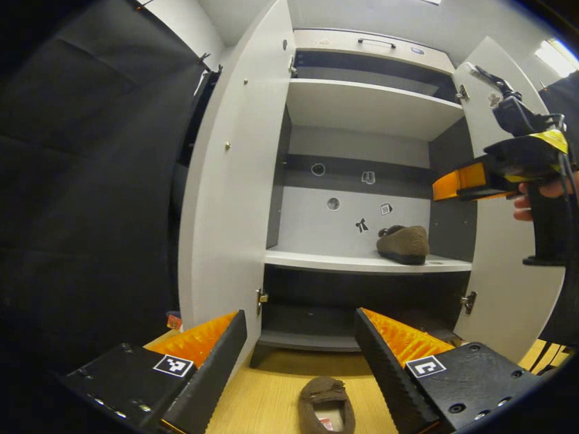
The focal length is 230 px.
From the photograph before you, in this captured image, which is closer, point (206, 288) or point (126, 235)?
point (206, 288)

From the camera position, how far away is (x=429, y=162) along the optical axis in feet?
2.22

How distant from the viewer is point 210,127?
0.536 ft

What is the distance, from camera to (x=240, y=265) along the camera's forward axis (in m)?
0.28

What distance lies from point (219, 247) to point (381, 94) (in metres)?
0.54

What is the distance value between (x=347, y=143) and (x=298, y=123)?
7.31 inches

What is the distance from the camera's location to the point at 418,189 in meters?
0.69

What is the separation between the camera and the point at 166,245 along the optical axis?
2.801ft

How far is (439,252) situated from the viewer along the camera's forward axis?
1.862 ft

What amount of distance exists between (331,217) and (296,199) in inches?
5.26

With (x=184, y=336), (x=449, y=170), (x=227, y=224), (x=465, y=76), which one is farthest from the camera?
(x=449, y=170)

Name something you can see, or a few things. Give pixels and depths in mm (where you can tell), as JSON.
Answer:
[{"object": "shelf", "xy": [338, 260], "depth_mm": 440}, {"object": "floor", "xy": [325, 412]}]

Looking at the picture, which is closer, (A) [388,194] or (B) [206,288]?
(B) [206,288]

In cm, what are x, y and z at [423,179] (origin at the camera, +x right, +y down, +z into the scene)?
(47.5, -15.4, 68.2)

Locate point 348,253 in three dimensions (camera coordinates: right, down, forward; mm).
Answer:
(196, 138, 713)

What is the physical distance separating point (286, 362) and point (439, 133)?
2.977ft

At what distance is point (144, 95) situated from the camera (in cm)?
61.5

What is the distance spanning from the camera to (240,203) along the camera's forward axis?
26.4 centimetres
